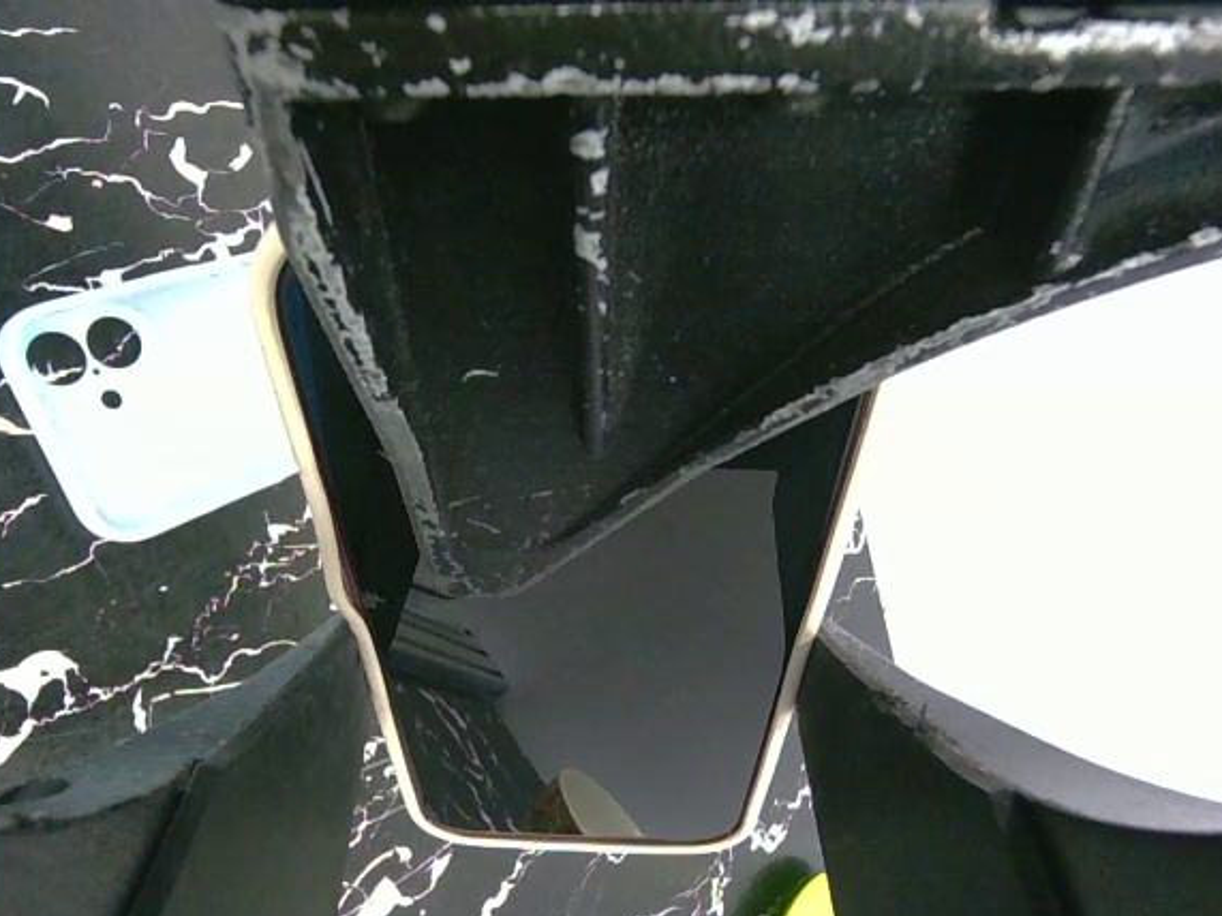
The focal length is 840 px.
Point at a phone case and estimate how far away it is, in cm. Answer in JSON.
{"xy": [138, 379], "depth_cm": 27.0}
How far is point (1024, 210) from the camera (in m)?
0.063
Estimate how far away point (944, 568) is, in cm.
62.0
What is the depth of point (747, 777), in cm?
16.4
